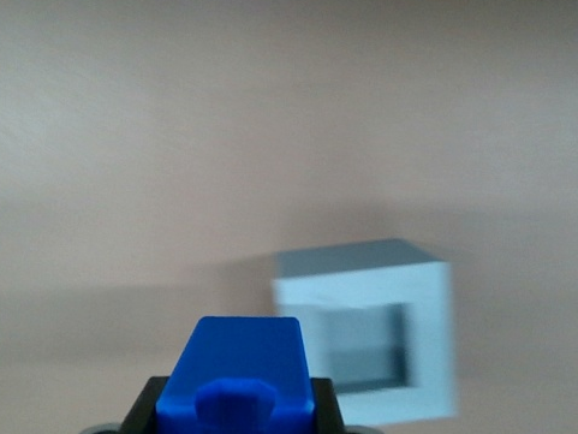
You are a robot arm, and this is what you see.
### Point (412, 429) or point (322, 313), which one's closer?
Point (322, 313)

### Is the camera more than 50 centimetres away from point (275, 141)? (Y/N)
N

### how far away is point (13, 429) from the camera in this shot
Approximately 32 centimetres

